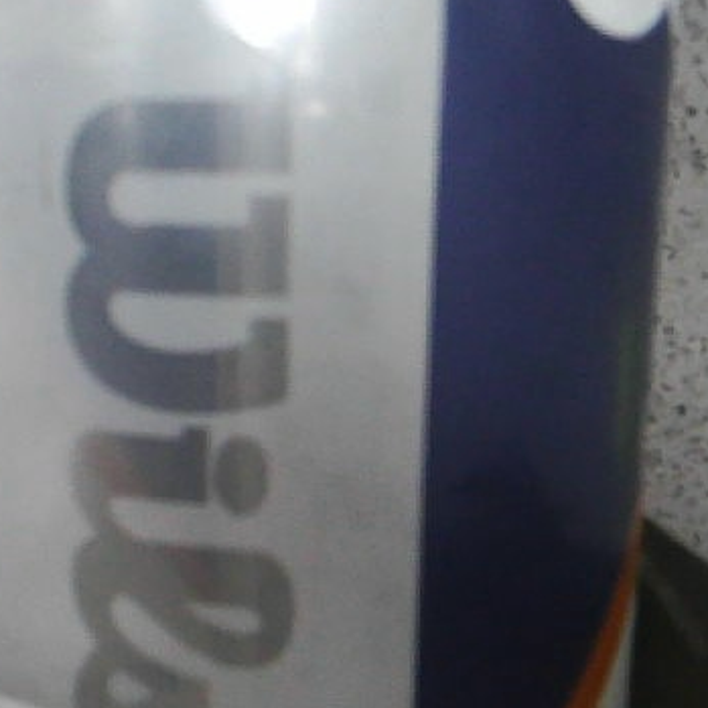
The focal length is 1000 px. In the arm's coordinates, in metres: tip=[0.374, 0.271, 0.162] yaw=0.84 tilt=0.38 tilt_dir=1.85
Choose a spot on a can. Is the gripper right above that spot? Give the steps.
Can: at (299, 90)
Spot straight below the gripper: (280, 553)
Gap right in the image ≈ -0.010 m
Gap up in the image ≈ 0.046 m
Image right, in the arm's axes = (cos(yaw), sin(yaw)) = (cos(0.84), sin(0.84)) = (0.667, 0.745)
Image up, in the arm's axes = (-sin(yaw), cos(yaw)) = (-0.745, 0.667)
Move = gap right · image right + gap up · image up = -0.010 · (0.667, 0.745) + 0.046 · (-0.745, 0.667) = (-0.041, 0.023) m
Goal = tip + move = (0.374, 0.271) + (-0.041, 0.023) = (0.333, 0.294) m
Distance to move = √((-0.041)² + 0.023²) = 0.047 m
Lined up (within 0.02 m)? 0.047 ≥ 0.02, so no
